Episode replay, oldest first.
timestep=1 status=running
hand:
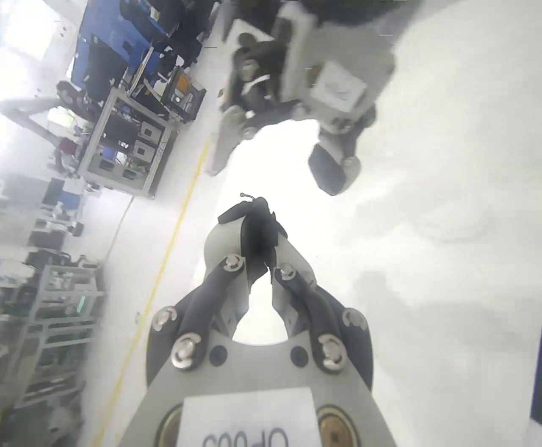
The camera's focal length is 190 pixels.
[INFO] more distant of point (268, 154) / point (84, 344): point (84, 344)
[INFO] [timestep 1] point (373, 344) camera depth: 0.8 feet
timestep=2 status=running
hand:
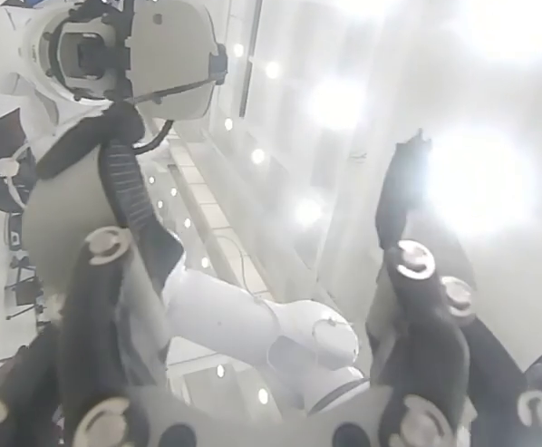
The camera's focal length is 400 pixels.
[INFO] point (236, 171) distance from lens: 25.2 feet
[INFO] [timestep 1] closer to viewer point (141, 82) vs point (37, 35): point (141, 82)
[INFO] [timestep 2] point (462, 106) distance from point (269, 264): 13.6 feet
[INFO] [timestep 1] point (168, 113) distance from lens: 9.7 feet
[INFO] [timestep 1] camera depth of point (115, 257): 11.5 feet
